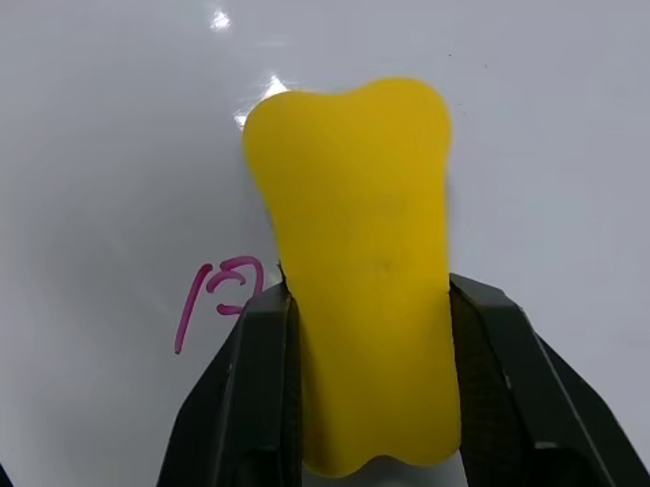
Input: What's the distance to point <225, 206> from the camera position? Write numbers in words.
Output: one hundred nineteen millimetres
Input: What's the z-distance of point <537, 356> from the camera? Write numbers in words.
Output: seventy-one millimetres
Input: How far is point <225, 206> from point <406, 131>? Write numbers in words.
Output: forty-five millimetres
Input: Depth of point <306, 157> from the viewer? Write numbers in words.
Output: ninety-four millimetres
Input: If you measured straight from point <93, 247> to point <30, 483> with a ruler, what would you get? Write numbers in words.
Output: fifty millimetres
